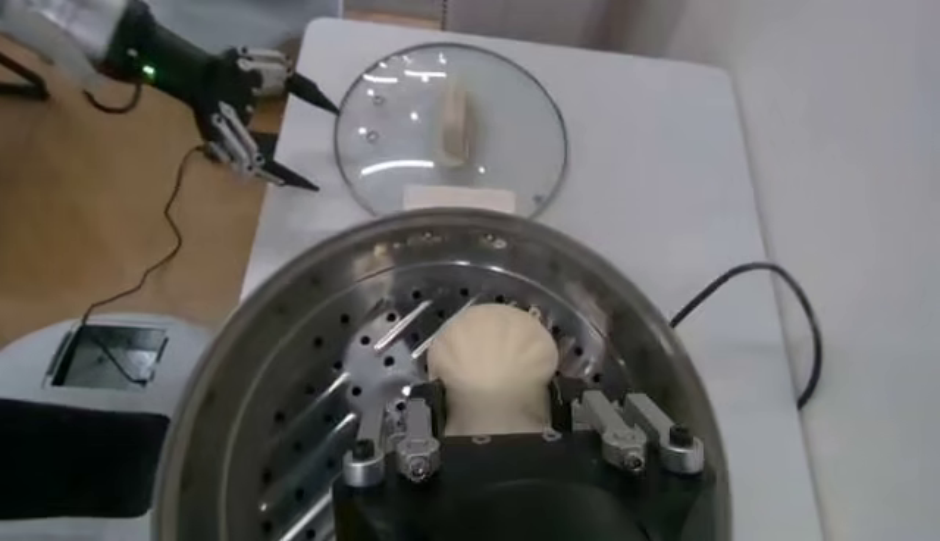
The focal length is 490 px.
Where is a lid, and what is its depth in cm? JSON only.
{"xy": [451, 140], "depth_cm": 52.0}
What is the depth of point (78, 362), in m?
0.948
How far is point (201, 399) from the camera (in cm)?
25.5
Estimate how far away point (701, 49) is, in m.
0.734
